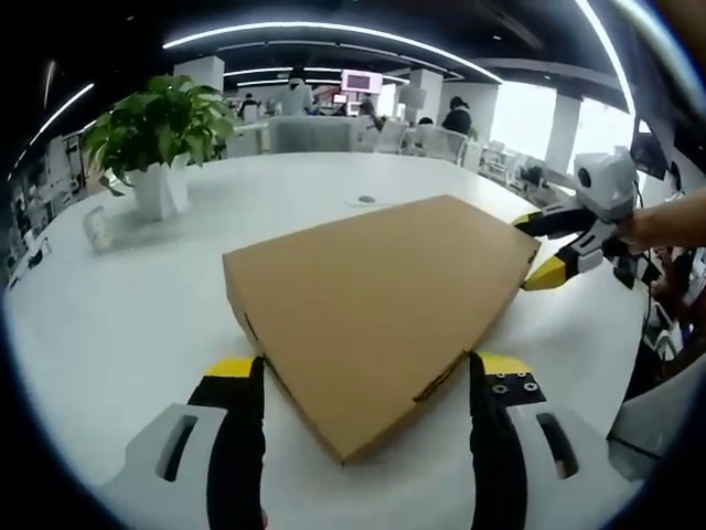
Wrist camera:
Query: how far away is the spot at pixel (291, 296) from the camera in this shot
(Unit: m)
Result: Approximately 0.124 m.
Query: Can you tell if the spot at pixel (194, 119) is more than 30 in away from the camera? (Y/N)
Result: N.
